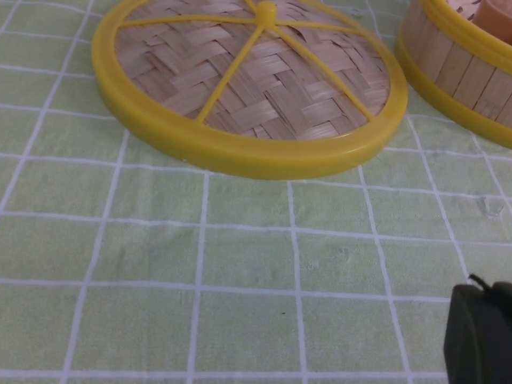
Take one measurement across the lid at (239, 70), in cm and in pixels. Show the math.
Actual size ~ 18.6 cm
Opposite edges: (123, 70), (386, 70)
Size in the image = 386 - 123 = 263 px
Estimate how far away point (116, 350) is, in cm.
19.4
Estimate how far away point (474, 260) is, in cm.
27.1
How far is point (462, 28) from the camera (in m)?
0.336
